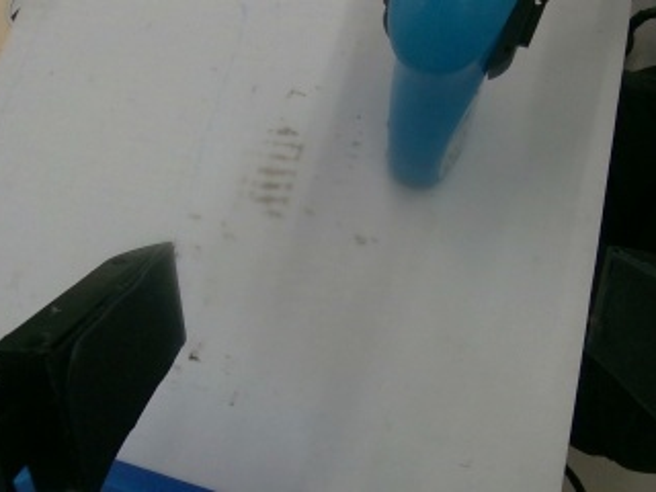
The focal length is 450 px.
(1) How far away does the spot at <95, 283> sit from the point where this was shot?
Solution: It's roughly 0.078 m from the lens.
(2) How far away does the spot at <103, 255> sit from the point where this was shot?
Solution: It's roughly 0.340 m from the lens.
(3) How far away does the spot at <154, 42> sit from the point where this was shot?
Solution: It's roughly 0.377 m from the lens.
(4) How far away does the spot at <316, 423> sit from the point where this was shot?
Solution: It's roughly 0.298 m from the lens.
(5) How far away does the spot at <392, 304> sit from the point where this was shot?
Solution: It's roughly 0.310 m from the lens.
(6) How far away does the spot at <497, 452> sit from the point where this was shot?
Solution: It's roughly 0.283 m from the lens.
